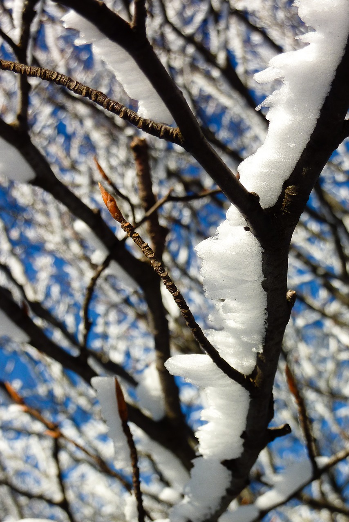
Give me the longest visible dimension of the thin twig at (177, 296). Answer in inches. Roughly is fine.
About 4 in
